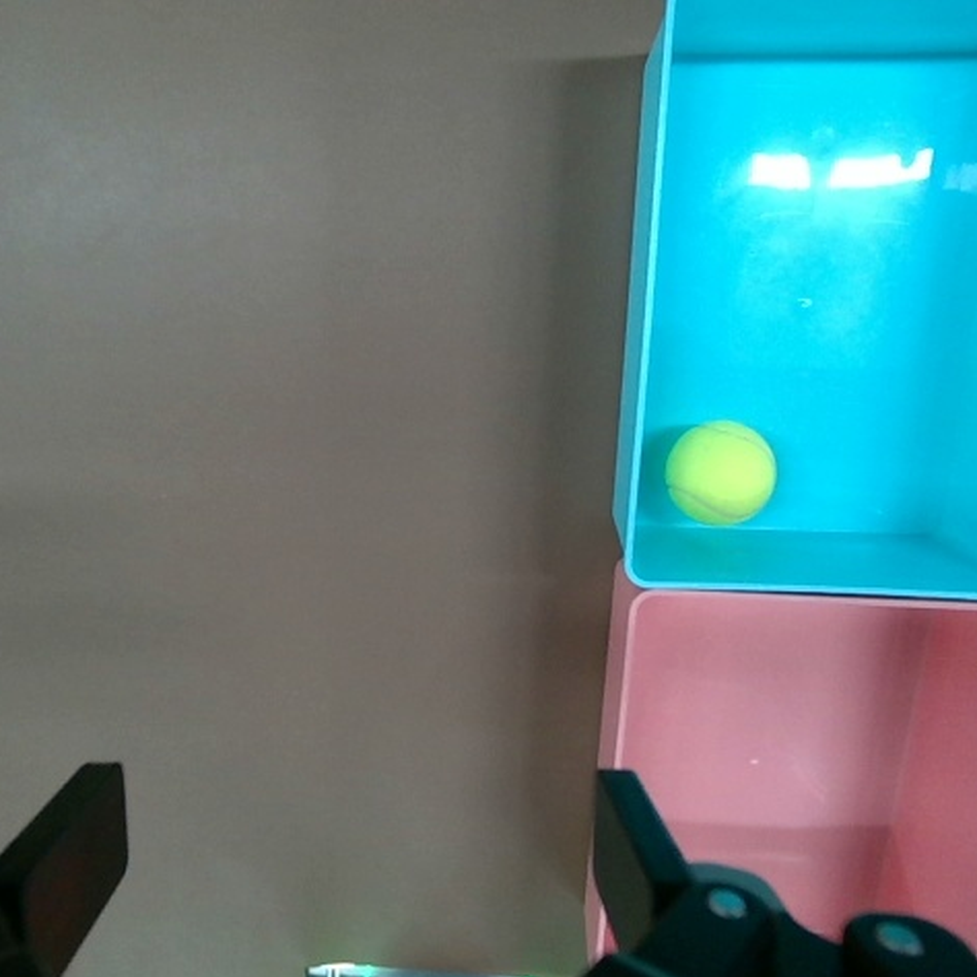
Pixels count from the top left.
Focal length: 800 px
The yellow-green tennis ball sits 38.0cm from the gripper's fingertips.
